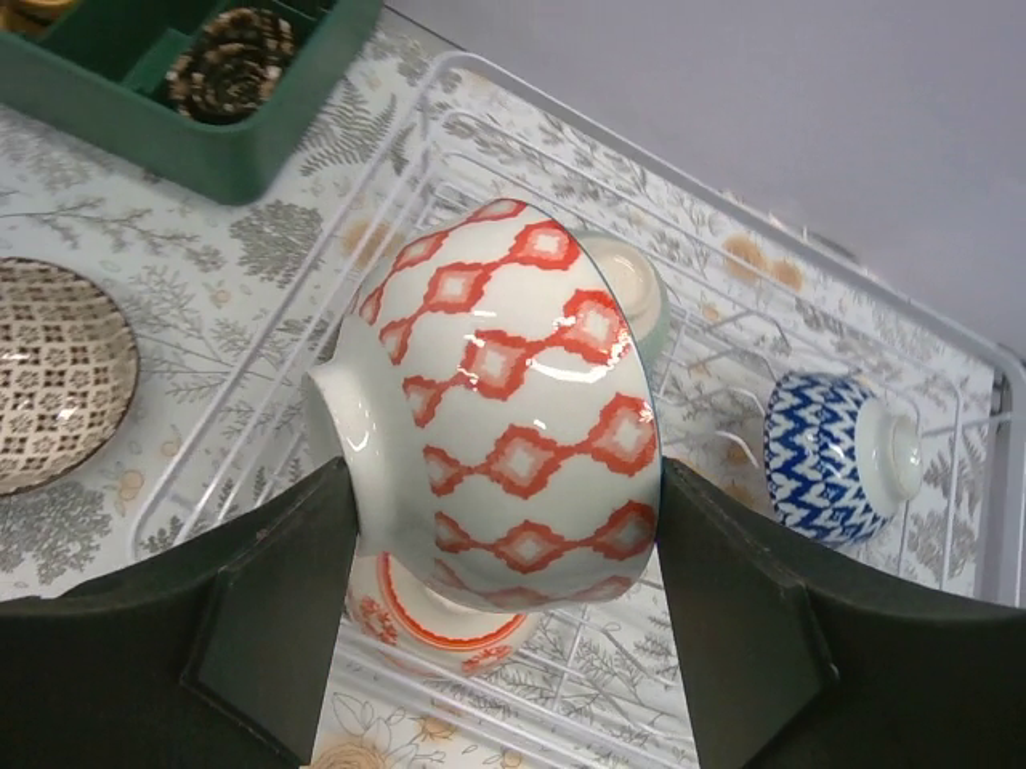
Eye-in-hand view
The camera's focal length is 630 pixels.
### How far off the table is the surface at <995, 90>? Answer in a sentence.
Its height is 157 millimeters.

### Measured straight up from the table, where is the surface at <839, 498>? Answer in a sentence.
Its height is 92 millimeters.

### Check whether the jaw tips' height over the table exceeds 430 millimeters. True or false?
False.

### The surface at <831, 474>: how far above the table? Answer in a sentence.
It's 95 millimeters up.

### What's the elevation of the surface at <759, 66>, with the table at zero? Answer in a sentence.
It's 95 millimeters up.

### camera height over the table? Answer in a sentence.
The camera is at 374 millimeters.

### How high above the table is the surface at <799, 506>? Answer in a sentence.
It's 77 millimeters up.

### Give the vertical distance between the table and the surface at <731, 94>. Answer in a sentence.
Its height is 66 millimeters.

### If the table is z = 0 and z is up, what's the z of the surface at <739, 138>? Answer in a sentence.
It's 38 millimeters up.

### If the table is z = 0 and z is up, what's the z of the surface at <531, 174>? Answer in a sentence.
It's 0 millimeters up.

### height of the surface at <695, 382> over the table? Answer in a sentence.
It's 0 millimeters up.

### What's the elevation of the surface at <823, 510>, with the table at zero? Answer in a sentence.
It's 84 millimeters up.

